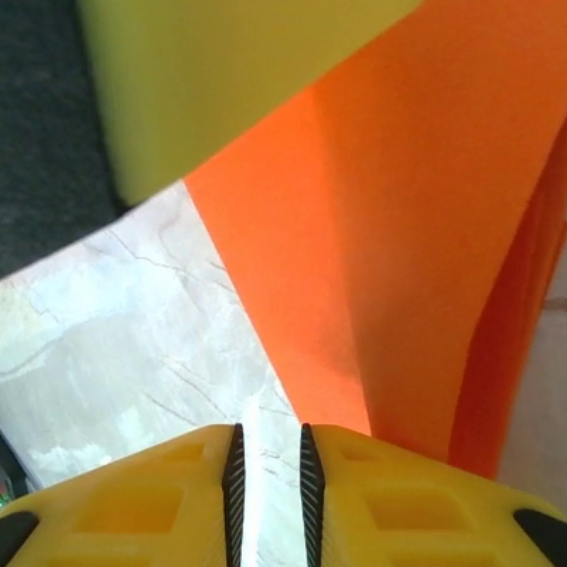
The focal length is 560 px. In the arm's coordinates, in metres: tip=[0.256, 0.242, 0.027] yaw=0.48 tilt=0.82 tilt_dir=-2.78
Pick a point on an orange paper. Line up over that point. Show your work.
Orange paper: pixel (365, 212)
Spot straight below the gripper: (342, 403)
Offset right in the image ≈ 0.005 m
Offset up in the image ≈ 0.039 m
Image right, in the arm's axes = (cos(yaw), sin(yaw)) = (cos(0.48), sin(0.48)) = (0.887, 0.462)
Image up, in the arm's axes = (-sin(yaw), cos(yaw)) = (-0.462, 0.887)
Move = offset right × image right + offset up × image up = 0.005 × (0.887, 0.462) + 0.039 × (-0.462, 0.887) = (-0.014, 0.037) m
Target = tip + move = (0.256, 0.242) + (-0.014, 0.037) = (0.242, 0.279) m
Length of the move = √((-0.014)² + 0.037²) = 0.040 m
Lined up already (within 0.02 m)? 0.040 ≥ 0.02, so no
